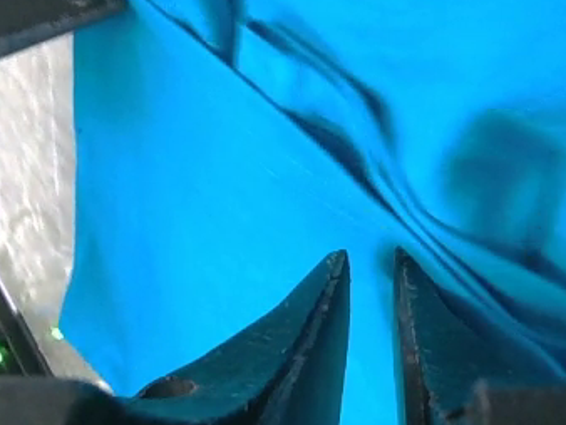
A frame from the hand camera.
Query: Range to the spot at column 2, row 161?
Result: ~448 millimetres
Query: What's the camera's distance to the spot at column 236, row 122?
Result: ~190 millimetres
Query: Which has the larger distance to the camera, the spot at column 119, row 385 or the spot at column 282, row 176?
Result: the spot at column 119, row 385
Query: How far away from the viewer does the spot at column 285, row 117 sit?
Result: ~164 millimetres
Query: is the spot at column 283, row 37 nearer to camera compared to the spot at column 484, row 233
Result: no
